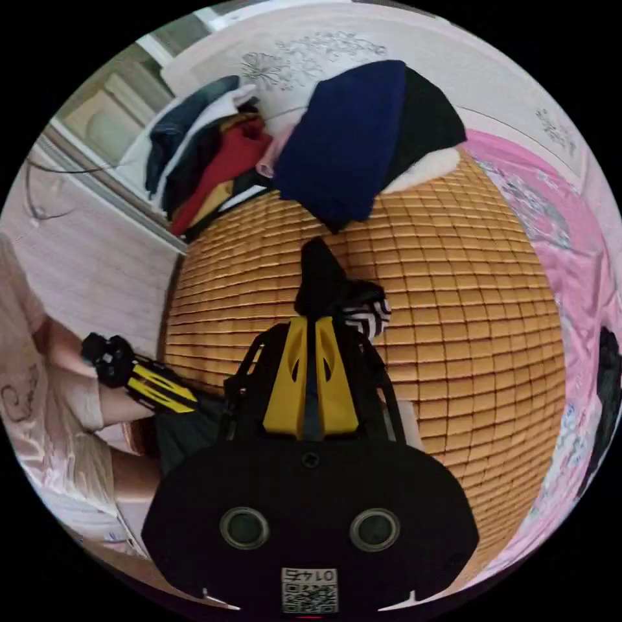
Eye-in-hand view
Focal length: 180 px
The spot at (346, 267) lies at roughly 25.9 cm from the camera.
